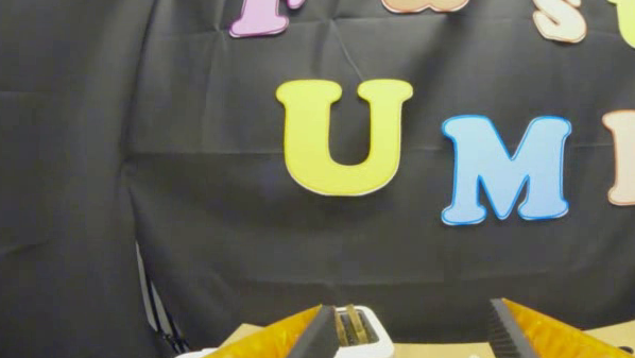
**Question:** What's the length of the vector from pixel <632, 70> to pixel <399, 251>, in m? Tell me briefly.
**Answer:** Approximately 0.995 m.

**Question:** Let me know the depth of pixel <548, 179>. (in m) Answer in a sentence.
**Answer:** It's roughly 0.774 m from the lens.

**Question:** I want to know how far pixel <399, 251> is from the camera. (in m) Answer in a sentence.
**Answer:** It's 0.891 m away.

**Question:** What distance separates pixel <632, 70> from the camera, in m? Tell me briefly.
**Answer:** Approximately 0.667 m.

**Question:** Give the depth of pixel <601, 190> relative to the camera. (in m) Answer in a sentence.
**Answer:** That's 0.726 m.

**Question:** How far into the scene is pixel <482, 272>, counting from the camera, in m? Answer in a sentence.
**Answer:** I'd estimate 0.844 m.

**Question:** What depth would a depth sensor at the camera report for pixel <452, 295>, in m? Tell me briefly.
**Answer:** Depth: 0.871 m.

**Question:** Compute the depth of pixel <238, 311> in camera coordinates. (in m) Tell me briefly.
**Answer:** 1.000 m or so.

